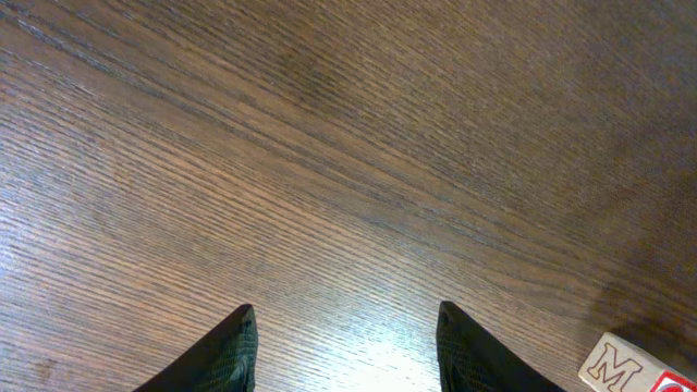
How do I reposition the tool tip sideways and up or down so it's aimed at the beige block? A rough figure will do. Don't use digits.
Five inches to the right, then three inches down.
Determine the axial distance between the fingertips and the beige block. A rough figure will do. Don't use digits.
Two inches.
